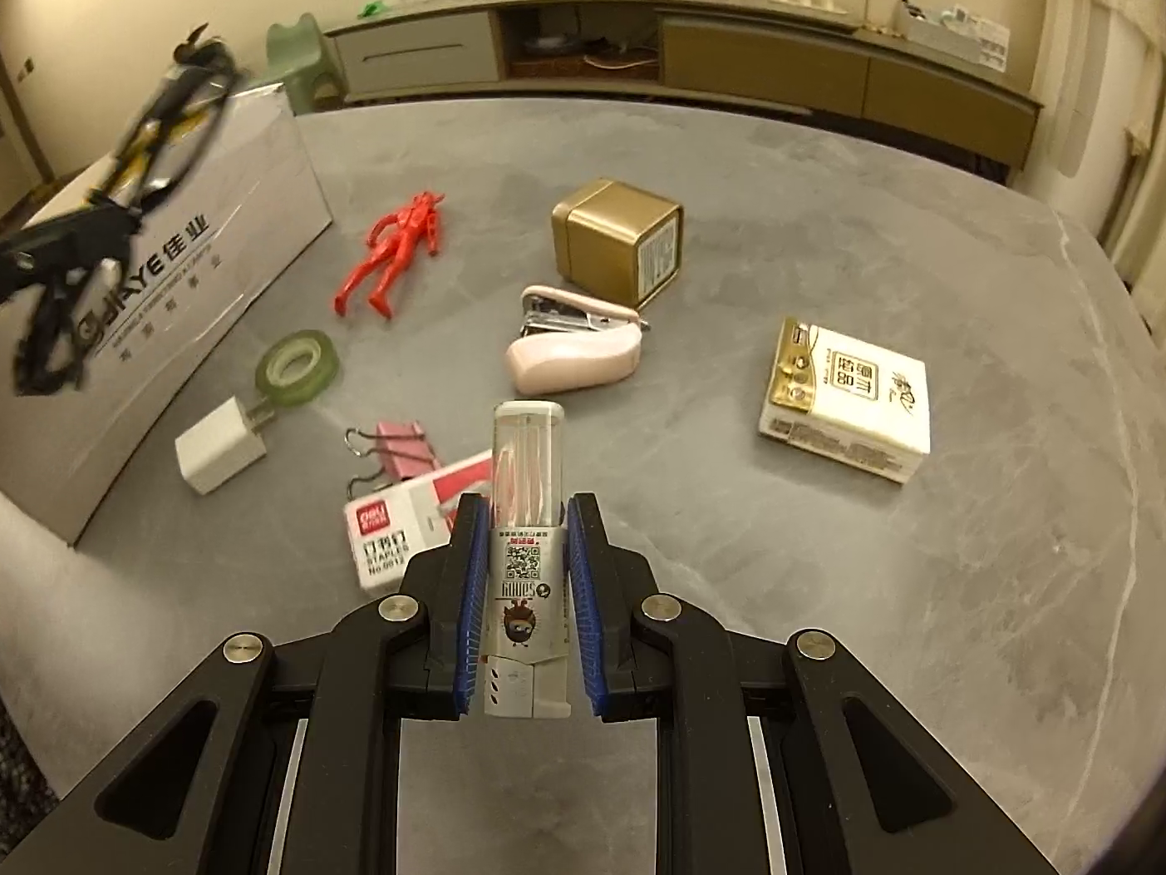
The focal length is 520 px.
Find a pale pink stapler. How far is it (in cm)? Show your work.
Location: (576, 341)
Edge pixels: (519, 336), (636, 368)
Size in the image = √((636 - 519)² + (368 - 336)²) = 121 px
Real size ≈ 5.2 cm
Depth = focal length · real size / size in the image = 520 · 5.2 / 121 = 22.3 cm
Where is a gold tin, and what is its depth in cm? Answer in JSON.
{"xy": [617, 236], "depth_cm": 22.7}
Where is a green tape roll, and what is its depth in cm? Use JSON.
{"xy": [299, 368], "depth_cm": 26.7}
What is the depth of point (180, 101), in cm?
12.9
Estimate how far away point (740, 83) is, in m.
1.119
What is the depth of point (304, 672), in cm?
6.6
